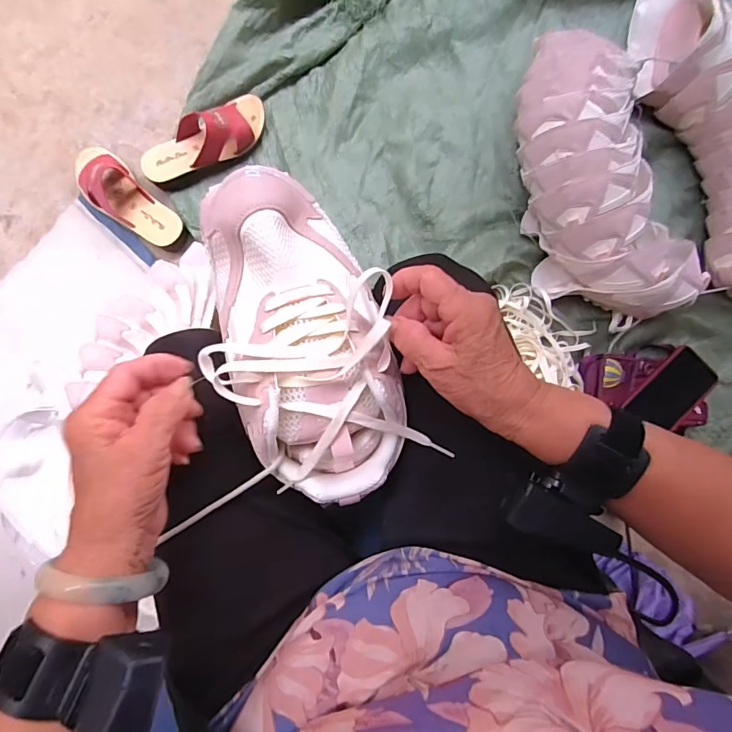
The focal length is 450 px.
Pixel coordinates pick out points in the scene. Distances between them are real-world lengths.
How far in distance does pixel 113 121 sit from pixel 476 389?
881 mm

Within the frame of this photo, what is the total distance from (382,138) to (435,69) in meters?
0.17

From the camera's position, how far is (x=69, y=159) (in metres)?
0.77

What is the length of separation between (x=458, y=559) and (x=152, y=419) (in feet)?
0.77

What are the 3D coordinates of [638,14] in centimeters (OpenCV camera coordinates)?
(47.1, -60.8, 78.1)

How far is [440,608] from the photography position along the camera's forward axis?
0.29 meters

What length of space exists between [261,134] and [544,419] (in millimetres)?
733

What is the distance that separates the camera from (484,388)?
272mm

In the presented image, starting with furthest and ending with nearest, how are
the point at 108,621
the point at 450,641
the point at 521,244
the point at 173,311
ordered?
the point at 521,244 → the point at 173,311 → the point at 450,641 → the point at 108,621

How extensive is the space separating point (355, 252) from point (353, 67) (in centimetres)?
32.7

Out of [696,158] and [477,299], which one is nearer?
[477,299]

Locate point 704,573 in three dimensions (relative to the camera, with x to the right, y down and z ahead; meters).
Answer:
(0.200, 0.123, 0.266)

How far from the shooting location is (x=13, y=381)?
0.74 m

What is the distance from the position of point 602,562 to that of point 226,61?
1021mm

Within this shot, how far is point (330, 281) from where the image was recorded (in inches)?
12.79

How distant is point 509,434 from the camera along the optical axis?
0.28 meters

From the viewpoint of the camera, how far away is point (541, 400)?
10.79 inches

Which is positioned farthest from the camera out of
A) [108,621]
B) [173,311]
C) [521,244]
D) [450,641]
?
[521,244]

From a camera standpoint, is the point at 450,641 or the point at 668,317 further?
the point at 668,317

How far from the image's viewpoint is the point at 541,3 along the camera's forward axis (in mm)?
796

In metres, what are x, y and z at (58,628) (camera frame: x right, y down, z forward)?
(-0.156, 0.134, 0.230)

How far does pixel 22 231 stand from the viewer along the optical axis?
78.1cm

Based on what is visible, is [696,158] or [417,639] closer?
[417,639]
